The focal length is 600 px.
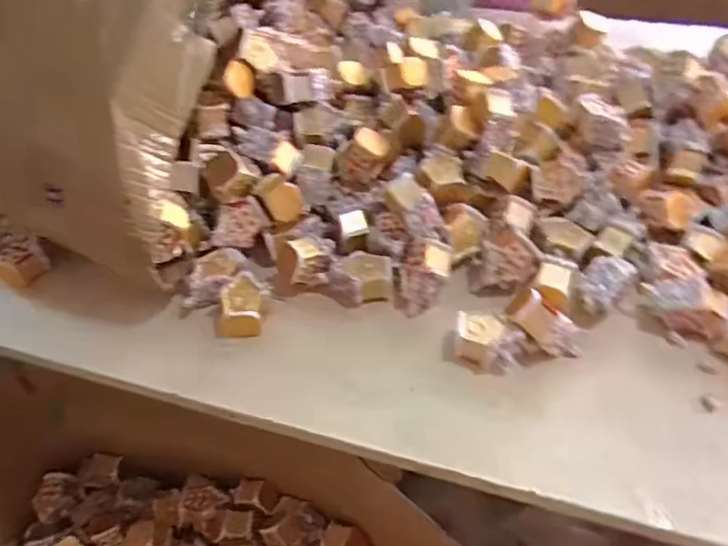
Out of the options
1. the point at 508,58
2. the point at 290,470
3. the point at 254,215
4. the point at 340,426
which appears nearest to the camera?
the point at 340,426

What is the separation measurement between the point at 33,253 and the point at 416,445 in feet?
1.967

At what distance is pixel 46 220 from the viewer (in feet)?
2.876

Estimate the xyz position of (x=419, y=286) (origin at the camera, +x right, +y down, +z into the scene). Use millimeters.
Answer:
(74, 18, 796)

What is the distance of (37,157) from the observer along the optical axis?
85.6cm

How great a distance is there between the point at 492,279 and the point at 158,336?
1.458 feet

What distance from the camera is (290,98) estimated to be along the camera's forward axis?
901mm

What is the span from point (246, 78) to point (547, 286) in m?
0.518

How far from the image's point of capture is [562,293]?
76.2 centimetres

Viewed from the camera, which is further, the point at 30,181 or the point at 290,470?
the point at 290,470

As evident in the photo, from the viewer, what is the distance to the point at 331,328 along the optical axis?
822 millimetres

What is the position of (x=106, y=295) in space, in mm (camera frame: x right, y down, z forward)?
(-397, 35, 929)

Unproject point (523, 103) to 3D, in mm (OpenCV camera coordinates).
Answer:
(239, -253, 903)

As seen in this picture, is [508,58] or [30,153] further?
[508,58]

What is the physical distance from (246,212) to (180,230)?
12.4cm

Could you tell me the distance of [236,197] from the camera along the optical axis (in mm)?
852

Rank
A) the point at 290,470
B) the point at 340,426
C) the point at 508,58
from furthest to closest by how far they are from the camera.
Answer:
the point at 290,470, the point at 508,58, the point at 340,426

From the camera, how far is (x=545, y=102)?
939 mm

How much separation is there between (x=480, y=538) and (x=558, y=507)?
67.8 centimetres

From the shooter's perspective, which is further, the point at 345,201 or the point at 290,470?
the point at 290,470

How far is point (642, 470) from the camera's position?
64.7 cm

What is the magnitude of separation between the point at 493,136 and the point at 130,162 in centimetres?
51.1

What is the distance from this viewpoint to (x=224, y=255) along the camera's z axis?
83.3 centimetres
